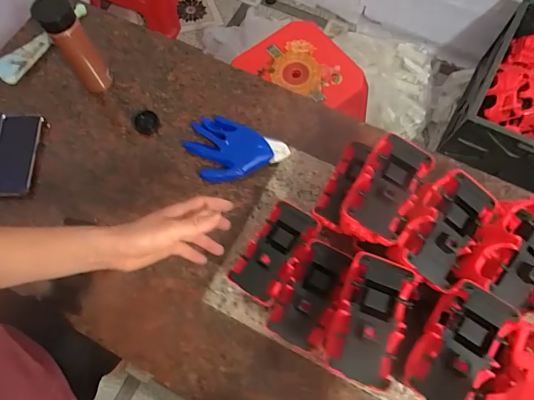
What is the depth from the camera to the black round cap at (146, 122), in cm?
76.5
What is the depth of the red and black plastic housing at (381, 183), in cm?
53.8
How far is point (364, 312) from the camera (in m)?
0.457
